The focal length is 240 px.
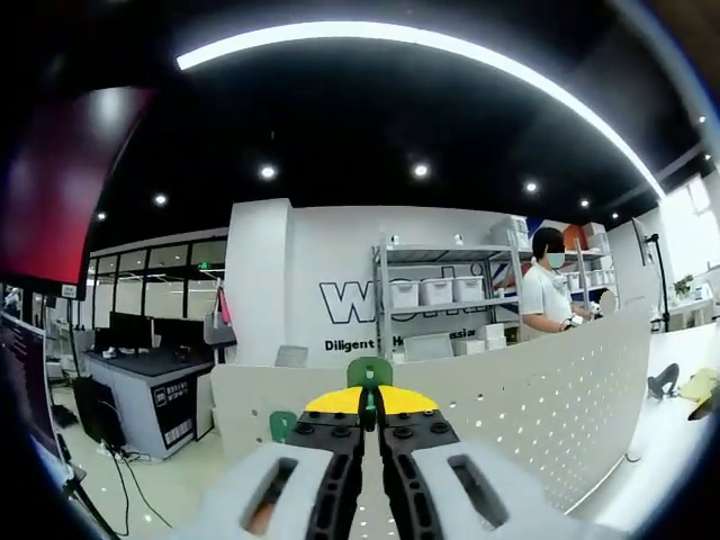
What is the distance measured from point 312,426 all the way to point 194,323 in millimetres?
3440

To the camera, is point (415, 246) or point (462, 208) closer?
point (415, 246)

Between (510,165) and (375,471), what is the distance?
3457 mm

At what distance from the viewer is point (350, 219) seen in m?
2.836

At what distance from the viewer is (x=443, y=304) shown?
2.093 metres

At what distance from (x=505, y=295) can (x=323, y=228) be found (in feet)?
7.729

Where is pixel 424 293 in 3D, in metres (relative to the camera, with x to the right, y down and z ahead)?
(0.548, 0.164, 2.157)

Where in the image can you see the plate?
(563, 383)

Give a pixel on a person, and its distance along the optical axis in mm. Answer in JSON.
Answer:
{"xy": [548, 295], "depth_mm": 1152}

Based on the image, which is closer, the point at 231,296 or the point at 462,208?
the point at 231,296

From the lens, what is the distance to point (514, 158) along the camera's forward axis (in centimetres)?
236.2

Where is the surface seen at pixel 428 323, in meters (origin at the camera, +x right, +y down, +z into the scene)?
(0.703, 0.541, 2.578)

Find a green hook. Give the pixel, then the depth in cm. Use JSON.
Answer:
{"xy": [369, 372], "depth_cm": 12.3}

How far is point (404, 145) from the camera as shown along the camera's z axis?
2.368 metres

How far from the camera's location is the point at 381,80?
5.182 ft

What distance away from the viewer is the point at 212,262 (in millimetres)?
3002

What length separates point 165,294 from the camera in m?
2.801

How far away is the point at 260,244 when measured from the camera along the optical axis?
238.2 cm

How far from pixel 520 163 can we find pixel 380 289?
2.540 m

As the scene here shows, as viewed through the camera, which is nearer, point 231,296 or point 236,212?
point 231,296
